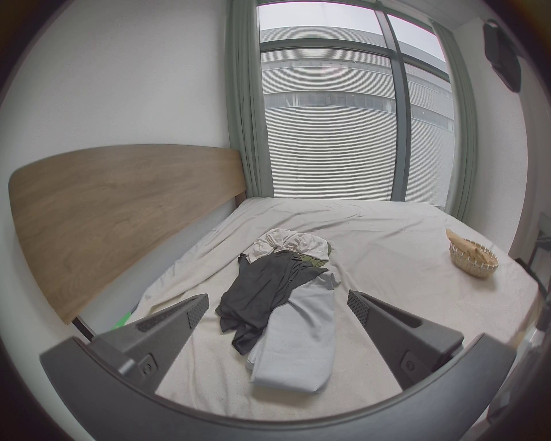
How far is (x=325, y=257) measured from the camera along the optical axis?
1.806ft

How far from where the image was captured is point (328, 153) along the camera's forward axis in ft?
4.325

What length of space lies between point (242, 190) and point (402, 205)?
58.98 inches

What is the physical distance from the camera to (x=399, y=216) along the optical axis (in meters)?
0.865

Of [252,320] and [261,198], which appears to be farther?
[261,198]

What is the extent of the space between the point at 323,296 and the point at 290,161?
1.296 metres

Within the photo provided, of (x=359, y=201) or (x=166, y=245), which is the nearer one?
(x=166, y=245)

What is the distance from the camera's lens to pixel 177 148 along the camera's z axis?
23.12 inches

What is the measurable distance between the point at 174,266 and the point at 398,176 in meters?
1.944

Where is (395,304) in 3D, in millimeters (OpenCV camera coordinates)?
(347, 242, 320)

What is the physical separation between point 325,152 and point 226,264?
1.316 meters

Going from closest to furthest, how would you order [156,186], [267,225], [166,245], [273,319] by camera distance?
[273,319] → [156,186] → [166,245] → [267,225]

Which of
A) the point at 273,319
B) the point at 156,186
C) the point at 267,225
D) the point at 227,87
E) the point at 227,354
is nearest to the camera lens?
the point at 227,354

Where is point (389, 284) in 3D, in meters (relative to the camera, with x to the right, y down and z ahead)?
(0.378, 0.211, 0.390)

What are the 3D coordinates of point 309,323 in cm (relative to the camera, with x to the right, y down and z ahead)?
(8.3, 24.4, 30.6)

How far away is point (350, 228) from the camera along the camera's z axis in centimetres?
76.1

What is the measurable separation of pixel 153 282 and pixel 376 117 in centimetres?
206.5

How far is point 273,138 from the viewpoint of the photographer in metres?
1.349

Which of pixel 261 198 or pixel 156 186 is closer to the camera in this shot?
pixel 156 186

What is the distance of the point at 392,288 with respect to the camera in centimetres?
37.3

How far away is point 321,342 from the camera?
26.1cm

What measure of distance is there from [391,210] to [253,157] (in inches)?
49.69

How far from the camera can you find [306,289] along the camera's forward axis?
1.295 ft
